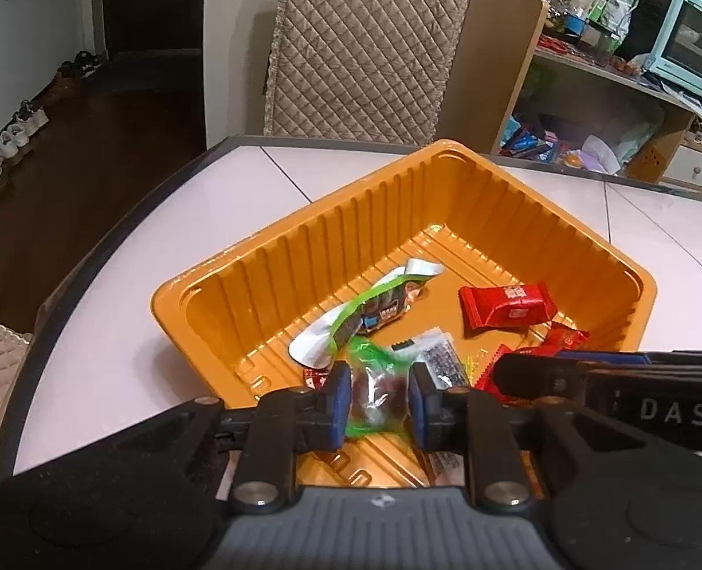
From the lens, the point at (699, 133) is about 94 centimetres away.
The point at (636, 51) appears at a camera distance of 86 centimetres.
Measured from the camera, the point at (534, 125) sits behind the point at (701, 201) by 56 centimetres.
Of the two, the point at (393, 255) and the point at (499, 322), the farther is the point at (393, 255).
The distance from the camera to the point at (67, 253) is 122 centimetres.
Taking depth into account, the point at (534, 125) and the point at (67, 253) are 154 centimetres apart.
